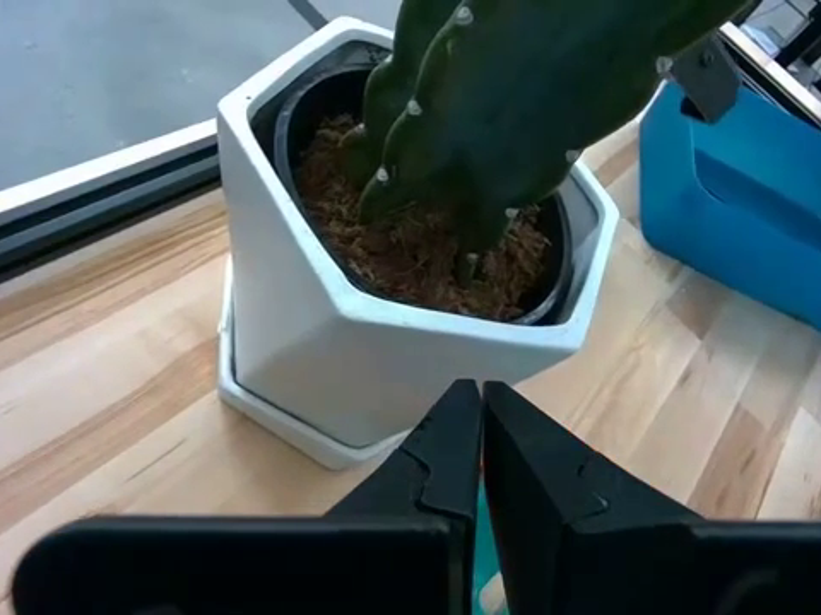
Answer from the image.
**Question:** Report the distance the pot at 418,363 lies ahead of the fingertips along the gripper's heading.
A. 3 cm
B. 5 cm
**Answer:** B.

**Question:** I'm aiming for the pot at 418,363: left or right from here?
A. right
B. left
**Answer:** B.

